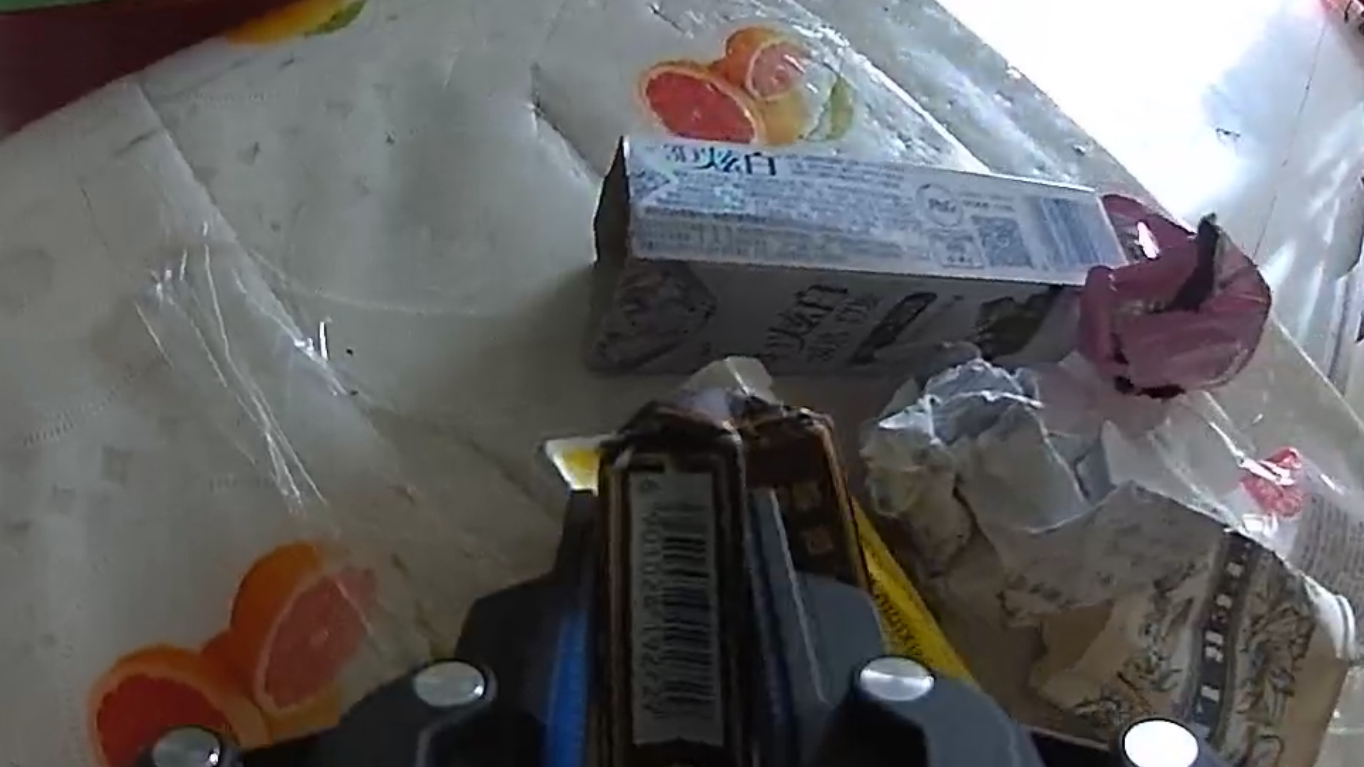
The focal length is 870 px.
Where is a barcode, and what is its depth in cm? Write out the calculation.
Pixel: (674, 505)
Edge pixels: (630, 609), (716, 607)
Apparent size = sqrt((716 - 630)^2 + (609 - 607)^2) = 86 px
Real size: about 1.0 cm
Depth = focal length * real size / apparent size = 870 * 1.0 / 86 = 10.1 cm
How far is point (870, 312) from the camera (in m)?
0.202
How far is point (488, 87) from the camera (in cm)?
25.5
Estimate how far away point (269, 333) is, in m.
0.193
